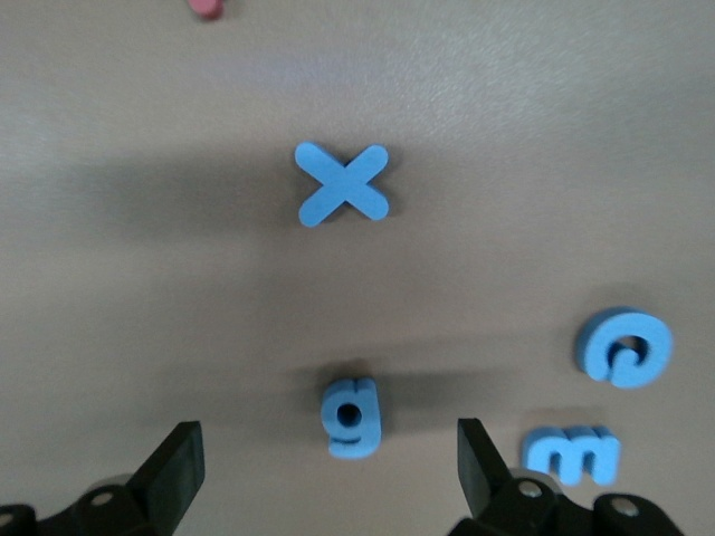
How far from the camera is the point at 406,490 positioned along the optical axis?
0.628ft

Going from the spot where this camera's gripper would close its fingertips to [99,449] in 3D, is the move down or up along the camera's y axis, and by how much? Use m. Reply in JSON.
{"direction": "down", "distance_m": 0.019}

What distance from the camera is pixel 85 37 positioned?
140mm

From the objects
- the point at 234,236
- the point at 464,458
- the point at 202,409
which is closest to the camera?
the point at 464,458

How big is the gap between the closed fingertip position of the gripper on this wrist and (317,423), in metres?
0.020

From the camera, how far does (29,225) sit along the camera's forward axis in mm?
160

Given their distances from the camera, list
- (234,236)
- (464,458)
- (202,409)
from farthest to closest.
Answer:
(202,409) > (234,236) > (464,458)

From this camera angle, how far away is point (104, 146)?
151 mm

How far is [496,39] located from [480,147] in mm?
34

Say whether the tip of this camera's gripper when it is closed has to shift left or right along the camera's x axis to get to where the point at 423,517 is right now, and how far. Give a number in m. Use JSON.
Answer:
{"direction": "right", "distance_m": 0.040}

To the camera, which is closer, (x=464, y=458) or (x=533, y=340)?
(x=464, y=458)

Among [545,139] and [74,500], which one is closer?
[545,139]

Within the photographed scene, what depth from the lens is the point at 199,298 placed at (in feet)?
0.547

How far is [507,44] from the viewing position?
13.8 cm

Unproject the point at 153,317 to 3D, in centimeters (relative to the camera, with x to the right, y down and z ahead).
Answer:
(-8.1, 1.9, 16.9)

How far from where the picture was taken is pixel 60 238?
0.161 m

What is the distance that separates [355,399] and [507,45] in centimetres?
13.7

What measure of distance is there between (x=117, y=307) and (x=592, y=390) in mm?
193

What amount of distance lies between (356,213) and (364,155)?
0.071 ft

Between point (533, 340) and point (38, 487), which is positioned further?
point (38, 487)

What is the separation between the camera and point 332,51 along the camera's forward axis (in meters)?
0.140

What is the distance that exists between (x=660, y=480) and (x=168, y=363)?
0.709 feet

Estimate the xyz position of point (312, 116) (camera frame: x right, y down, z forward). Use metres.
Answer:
(-0.016, -0.052, 0.146)

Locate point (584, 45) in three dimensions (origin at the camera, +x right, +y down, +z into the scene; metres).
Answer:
(0.072, -0.072, 0.138)

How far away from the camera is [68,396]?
0.594ft

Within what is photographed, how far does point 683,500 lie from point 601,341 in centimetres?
9.6

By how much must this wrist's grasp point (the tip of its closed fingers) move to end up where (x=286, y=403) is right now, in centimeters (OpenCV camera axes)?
(-2.0, -0.4, 1.6)
